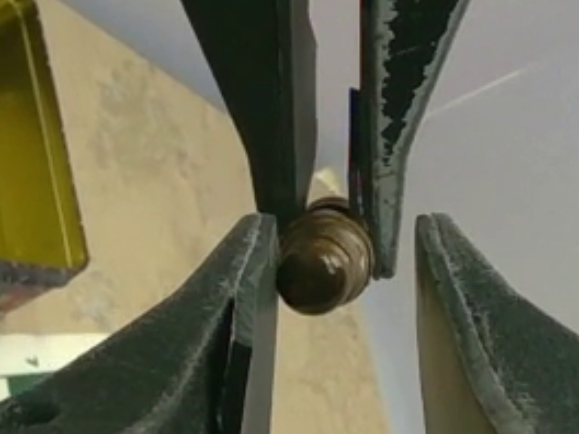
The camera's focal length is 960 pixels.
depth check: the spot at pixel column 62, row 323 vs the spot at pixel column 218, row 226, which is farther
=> spot at pixel column 218, row 226
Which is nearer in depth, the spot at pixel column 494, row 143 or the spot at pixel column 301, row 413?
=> spot at pixel column 301, row 413
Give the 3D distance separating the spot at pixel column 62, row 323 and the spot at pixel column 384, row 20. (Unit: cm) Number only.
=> 38.4
